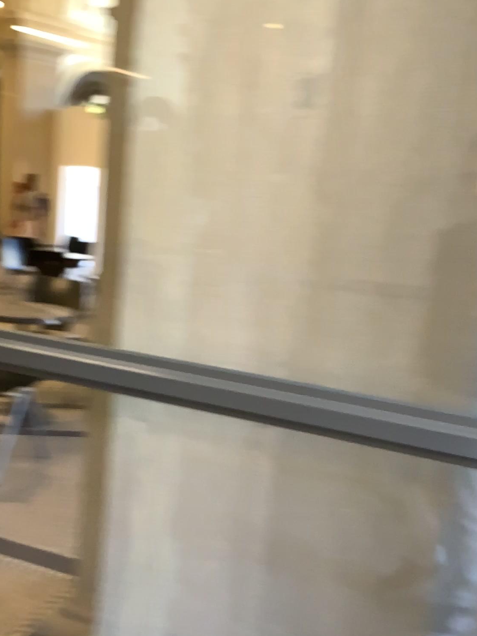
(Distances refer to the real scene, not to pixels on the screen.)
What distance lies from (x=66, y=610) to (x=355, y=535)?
1.02 m

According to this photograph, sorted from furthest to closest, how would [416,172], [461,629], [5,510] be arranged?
[5,510], [461,629], [416,172]

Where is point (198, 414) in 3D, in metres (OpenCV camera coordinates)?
(-0.10, 0.23, 1.67)

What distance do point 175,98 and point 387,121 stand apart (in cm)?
48

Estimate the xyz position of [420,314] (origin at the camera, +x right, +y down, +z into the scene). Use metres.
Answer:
(0.38, -0.01, 1.48)

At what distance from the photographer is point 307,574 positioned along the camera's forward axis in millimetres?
1632

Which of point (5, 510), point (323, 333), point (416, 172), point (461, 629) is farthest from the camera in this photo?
point (5, 510)

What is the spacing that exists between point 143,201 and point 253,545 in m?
0.87

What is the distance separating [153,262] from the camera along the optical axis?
167 centimetres

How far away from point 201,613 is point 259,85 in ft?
4.21

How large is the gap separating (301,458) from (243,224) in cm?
56

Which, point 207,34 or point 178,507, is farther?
point 178,507

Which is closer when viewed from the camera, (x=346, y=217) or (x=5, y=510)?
(x=346, y=217)

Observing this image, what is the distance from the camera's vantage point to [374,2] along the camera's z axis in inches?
56.7

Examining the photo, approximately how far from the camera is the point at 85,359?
1.30m

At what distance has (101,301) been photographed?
2008mm

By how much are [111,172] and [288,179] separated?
0.54m

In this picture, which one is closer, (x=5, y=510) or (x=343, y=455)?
(x=343, y=455)

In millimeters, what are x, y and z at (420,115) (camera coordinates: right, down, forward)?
(368, -412, 1438)

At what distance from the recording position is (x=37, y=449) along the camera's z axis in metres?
3.83

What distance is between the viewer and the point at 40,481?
3.44 m

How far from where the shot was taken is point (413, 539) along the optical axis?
1535 millimetres

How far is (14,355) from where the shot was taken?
1.35 metres
